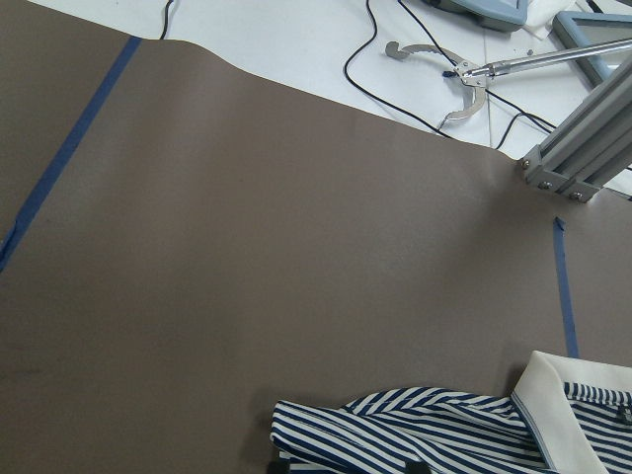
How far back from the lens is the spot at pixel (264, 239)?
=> Somewhere near 32.8 centimetres.
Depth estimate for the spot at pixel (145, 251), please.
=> 30.0 centimetres or so.
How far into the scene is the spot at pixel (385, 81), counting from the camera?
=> Around 62.6 centimetres.
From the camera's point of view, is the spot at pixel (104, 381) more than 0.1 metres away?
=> Yep
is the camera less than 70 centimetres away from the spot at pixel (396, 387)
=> Yep
